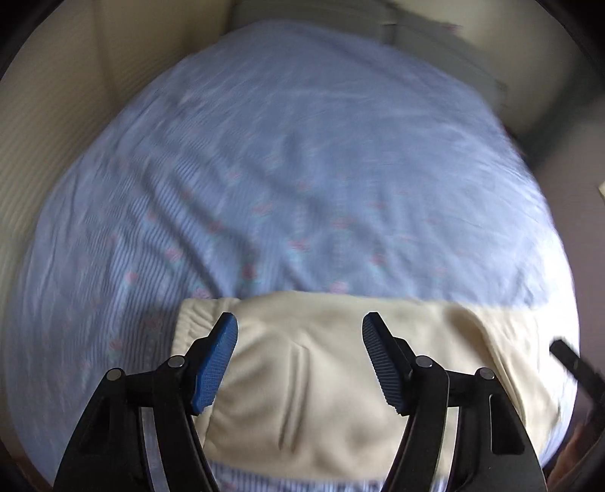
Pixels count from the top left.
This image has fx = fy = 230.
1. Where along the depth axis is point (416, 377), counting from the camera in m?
0.063
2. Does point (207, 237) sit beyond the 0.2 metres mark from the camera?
Yes.
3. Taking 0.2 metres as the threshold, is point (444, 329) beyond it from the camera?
Yes.
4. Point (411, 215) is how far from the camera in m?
0.337
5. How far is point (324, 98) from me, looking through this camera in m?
0.466
